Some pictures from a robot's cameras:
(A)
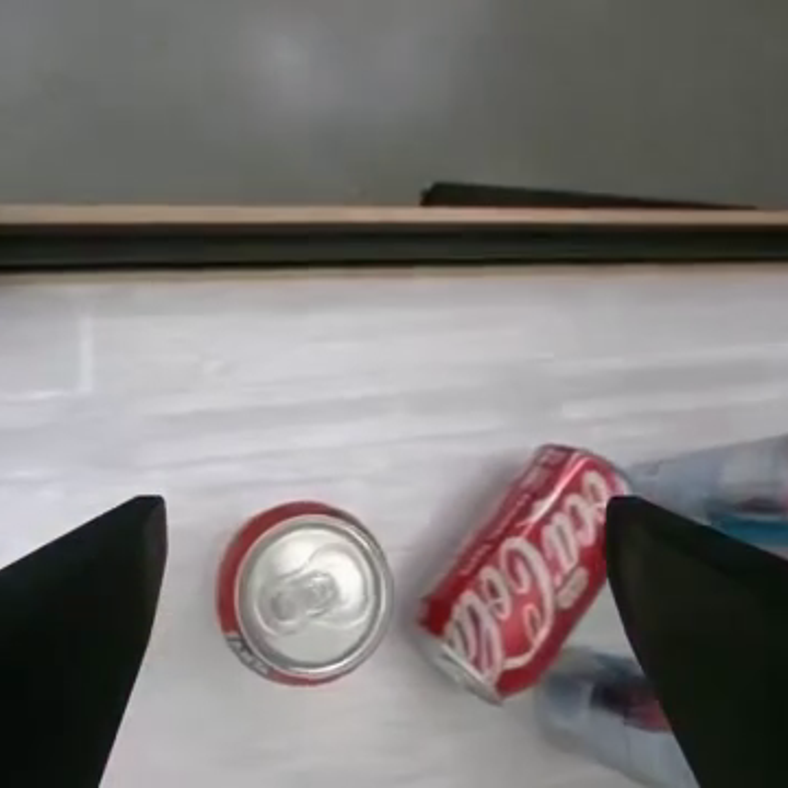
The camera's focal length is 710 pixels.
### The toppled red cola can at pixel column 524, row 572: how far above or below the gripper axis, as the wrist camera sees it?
Down 5.0 inches

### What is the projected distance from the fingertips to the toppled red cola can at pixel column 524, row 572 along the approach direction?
Approximately 7.0 inches

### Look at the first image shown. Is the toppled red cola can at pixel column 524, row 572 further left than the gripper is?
No

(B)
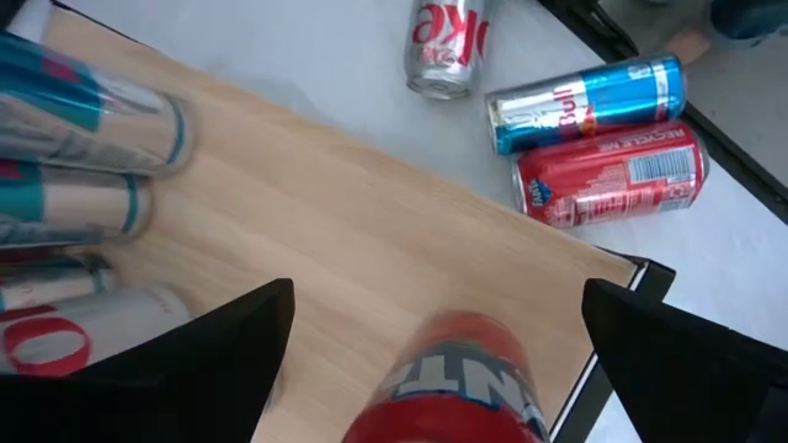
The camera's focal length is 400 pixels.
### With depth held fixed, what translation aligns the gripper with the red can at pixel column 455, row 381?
Right 0.3 inches; down 1.1 inches

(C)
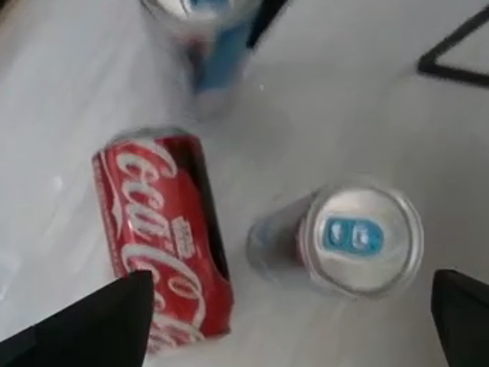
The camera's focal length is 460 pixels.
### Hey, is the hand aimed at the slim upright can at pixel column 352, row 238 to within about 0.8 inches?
No

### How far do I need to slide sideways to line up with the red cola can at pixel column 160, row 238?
Left 2.2 inches

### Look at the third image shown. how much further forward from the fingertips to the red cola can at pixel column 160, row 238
Approximately 4.9 inches

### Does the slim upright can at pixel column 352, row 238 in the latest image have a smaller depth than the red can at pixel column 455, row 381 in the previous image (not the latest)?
No

